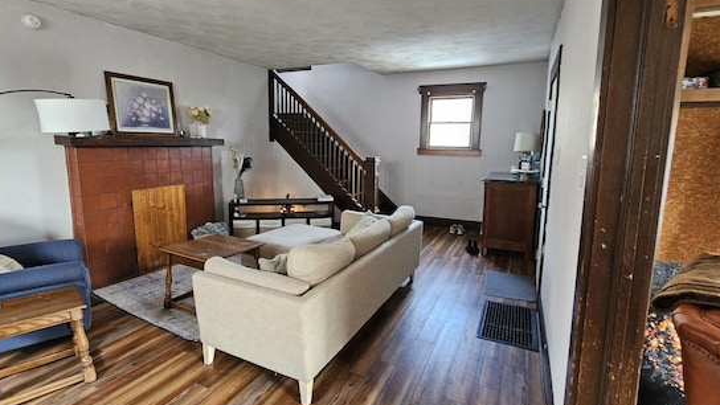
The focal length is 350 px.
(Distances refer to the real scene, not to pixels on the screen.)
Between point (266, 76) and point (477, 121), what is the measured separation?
3360 mm

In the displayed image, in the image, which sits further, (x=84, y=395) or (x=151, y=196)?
(x=151, y=196)

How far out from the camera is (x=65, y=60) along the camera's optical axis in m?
3.10

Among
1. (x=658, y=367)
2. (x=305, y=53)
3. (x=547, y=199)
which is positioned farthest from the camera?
(x=305, y=53)

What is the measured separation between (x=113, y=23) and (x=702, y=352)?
15.1ft

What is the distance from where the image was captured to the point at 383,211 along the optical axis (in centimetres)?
629

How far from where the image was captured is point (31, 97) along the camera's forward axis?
291cm

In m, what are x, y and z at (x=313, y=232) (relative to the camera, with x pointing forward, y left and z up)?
(3.84, 0.52, -0.32)

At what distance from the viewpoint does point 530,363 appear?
7.68ft

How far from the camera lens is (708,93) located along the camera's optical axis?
138 centimetres

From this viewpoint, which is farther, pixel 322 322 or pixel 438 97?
pixel 438 97

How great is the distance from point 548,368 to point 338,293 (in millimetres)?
1296

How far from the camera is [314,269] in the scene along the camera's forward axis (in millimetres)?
1982

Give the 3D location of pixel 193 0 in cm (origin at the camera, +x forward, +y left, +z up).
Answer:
(277, 133, 162)

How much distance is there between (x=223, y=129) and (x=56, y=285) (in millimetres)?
2999

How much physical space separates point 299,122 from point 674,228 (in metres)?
4.93

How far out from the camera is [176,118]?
4110 millimetres

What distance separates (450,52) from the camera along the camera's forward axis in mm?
4399

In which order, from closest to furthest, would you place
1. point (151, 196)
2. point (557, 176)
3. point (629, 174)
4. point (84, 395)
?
point (629, 174), point (84, 395), point (557, 176), point (151, 196)

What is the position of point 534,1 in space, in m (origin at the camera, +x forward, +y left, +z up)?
(2.80, -1.36, 1.58)

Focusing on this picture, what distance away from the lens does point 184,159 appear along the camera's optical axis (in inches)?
162

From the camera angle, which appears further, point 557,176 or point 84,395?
point 557,176

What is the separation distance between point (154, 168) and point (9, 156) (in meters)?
1.16
